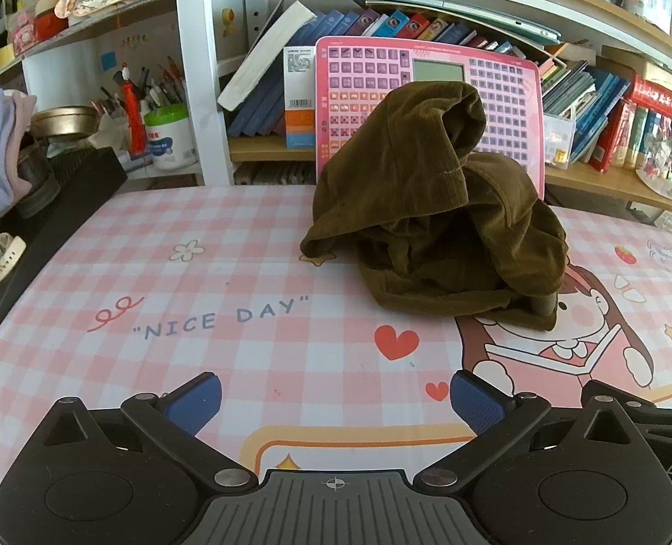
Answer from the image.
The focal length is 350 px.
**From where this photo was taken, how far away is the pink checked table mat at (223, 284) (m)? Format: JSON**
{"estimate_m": 0.315}

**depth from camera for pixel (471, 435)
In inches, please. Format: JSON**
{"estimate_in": 7.8}

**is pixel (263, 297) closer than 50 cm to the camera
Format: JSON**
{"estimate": true}

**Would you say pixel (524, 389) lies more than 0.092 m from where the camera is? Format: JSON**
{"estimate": true}

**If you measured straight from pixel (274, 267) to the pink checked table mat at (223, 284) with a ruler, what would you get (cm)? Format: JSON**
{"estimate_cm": 5.1}

